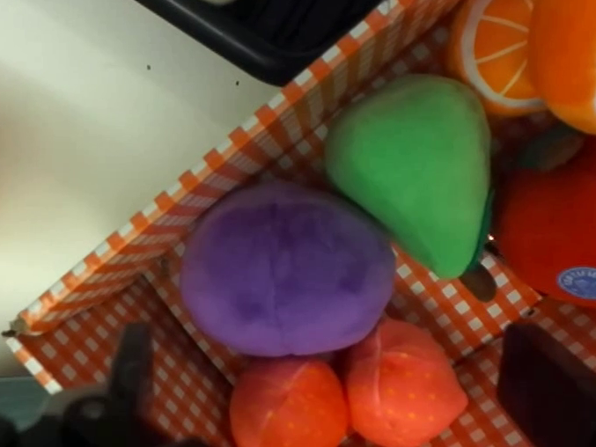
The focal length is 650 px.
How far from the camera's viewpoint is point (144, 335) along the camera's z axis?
0.468ft

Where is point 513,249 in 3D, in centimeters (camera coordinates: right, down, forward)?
(8.2, 1.1, 26.6)

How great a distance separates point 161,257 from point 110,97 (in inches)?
3.12

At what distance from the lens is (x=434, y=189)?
24.6 centimetres

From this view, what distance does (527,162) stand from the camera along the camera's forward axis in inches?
10.47

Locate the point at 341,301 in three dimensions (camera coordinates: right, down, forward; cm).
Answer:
(1.6, 3.0, 24.8)

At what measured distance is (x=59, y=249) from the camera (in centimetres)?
30.7

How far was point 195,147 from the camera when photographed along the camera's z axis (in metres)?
0.304

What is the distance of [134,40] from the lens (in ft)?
0.967

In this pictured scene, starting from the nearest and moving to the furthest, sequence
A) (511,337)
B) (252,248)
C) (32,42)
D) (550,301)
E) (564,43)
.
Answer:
1. (511,337)
2. (564,43)
3. (252,248)
4. (32,42)
5. (550,301)

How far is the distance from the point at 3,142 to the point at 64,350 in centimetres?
12.3

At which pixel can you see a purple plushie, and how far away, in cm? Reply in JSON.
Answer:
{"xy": [288, 268], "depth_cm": 24.5}

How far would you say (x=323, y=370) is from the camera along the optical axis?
0.271 m

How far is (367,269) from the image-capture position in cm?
25.1

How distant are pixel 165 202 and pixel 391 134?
86 millimetres

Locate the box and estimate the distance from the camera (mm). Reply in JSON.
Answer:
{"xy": [250, 150], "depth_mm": 221}

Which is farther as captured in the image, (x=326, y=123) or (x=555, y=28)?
(x=326, y=123)

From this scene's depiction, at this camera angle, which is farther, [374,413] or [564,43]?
[374,413]

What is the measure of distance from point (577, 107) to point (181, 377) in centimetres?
18.3
